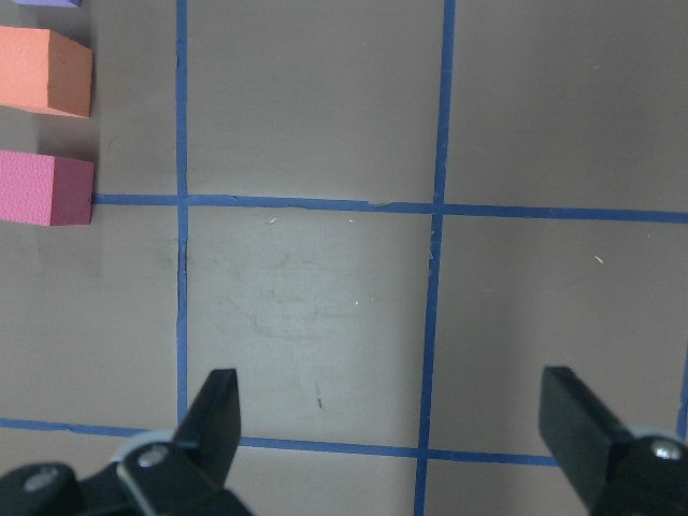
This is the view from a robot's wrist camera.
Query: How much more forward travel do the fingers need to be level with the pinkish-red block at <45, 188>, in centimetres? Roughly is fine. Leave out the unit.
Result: 27
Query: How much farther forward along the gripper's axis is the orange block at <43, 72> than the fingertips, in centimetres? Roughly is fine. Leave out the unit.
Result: 28
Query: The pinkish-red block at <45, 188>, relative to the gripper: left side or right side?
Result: left
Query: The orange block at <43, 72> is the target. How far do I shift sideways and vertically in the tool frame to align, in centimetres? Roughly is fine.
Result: 27 left / 13 up
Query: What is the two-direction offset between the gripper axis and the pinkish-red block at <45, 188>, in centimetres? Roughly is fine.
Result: 28 left / 4 up
